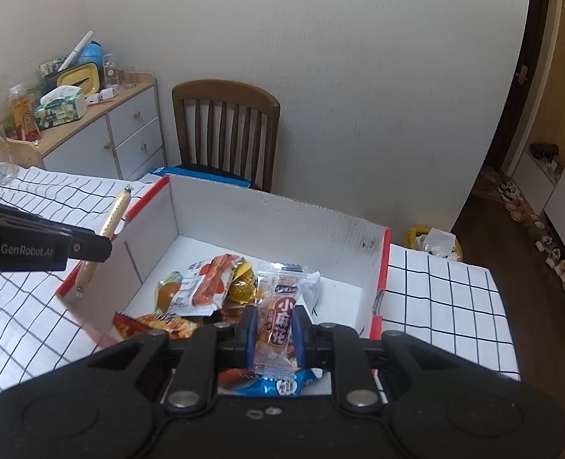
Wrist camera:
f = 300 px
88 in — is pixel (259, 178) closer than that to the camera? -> Yes.
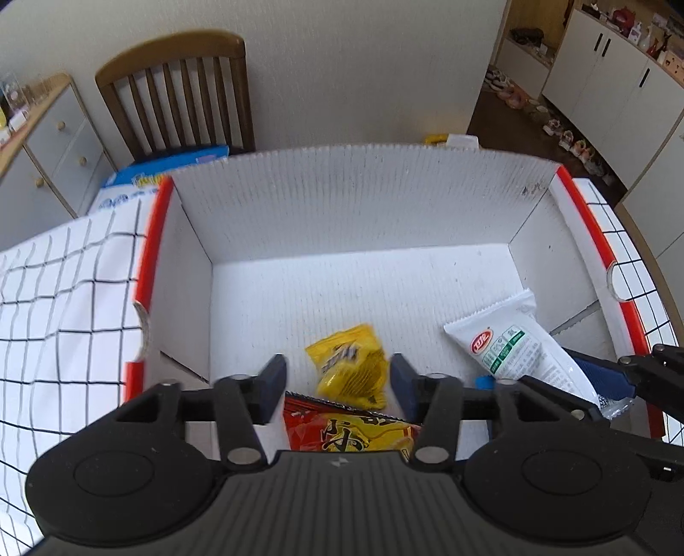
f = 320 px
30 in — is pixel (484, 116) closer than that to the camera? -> No.
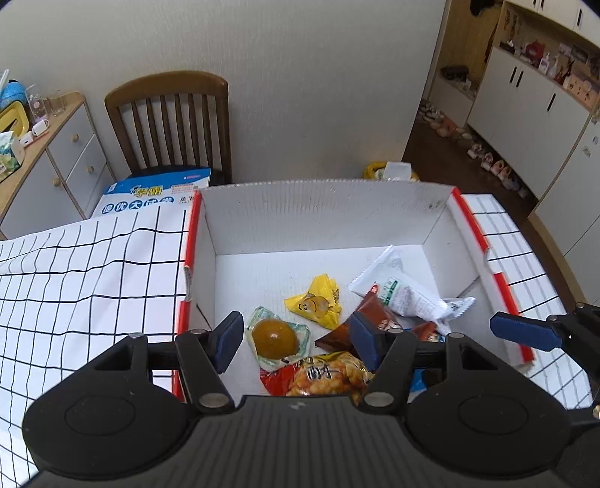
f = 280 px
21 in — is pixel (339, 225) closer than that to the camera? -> Yes.
